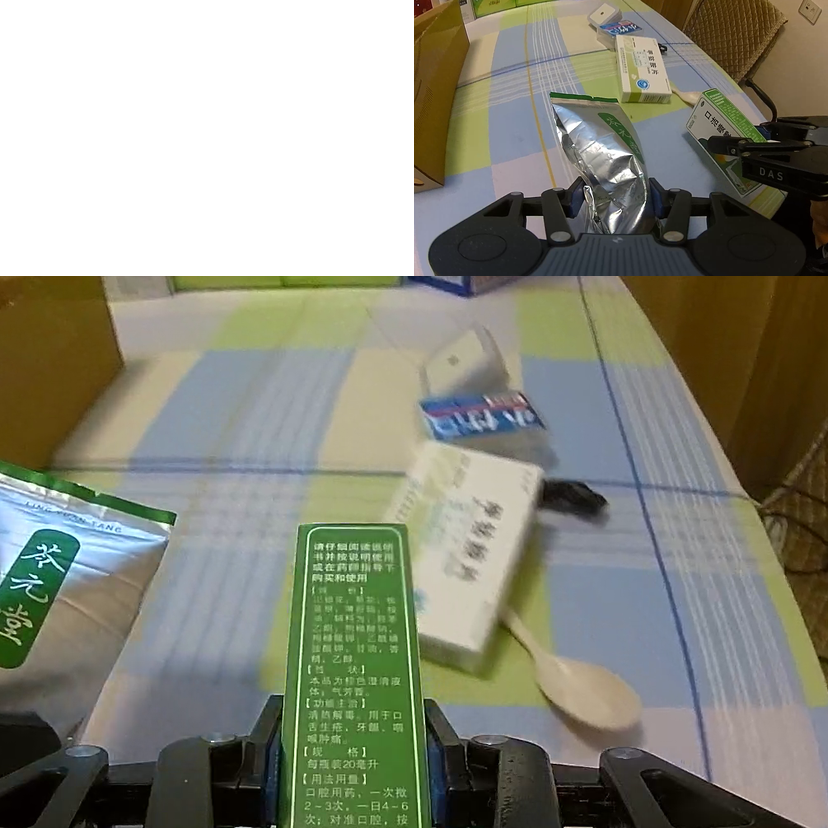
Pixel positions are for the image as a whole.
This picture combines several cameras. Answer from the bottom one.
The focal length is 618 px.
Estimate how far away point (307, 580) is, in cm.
13.9
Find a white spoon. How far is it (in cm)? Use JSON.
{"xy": [580, 688], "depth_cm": 27.7}
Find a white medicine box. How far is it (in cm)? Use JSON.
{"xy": [469, 556], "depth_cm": 30.5}
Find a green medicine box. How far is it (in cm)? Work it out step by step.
Position in the image: (357, 696)
Opposite edges: (283, 703), (423, 703)
Size in the image = 423 - 283 = 140 px
Real size ≈ 2.7 cm
Distance = focal length × real size / size in the image = 618 × 2.7 / 140 = 11.9 cm
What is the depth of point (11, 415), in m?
0.386
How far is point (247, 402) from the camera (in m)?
0.477
